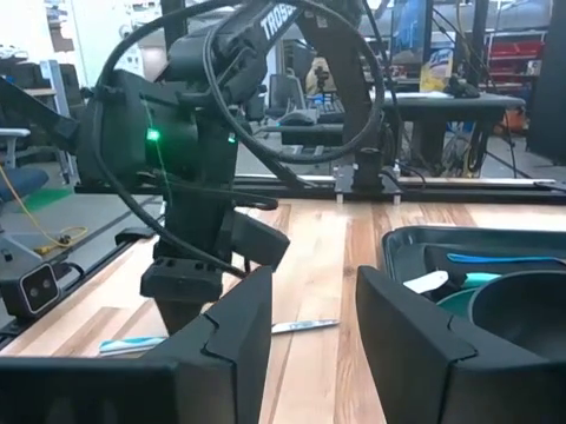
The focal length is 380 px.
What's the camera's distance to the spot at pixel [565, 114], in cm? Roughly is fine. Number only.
404
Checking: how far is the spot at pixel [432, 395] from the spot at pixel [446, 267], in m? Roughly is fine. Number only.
0.46
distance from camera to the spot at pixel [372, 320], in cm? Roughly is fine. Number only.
9
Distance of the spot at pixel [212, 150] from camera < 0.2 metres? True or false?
false
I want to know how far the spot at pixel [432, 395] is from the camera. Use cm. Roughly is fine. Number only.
6
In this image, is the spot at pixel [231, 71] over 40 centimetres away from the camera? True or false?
false
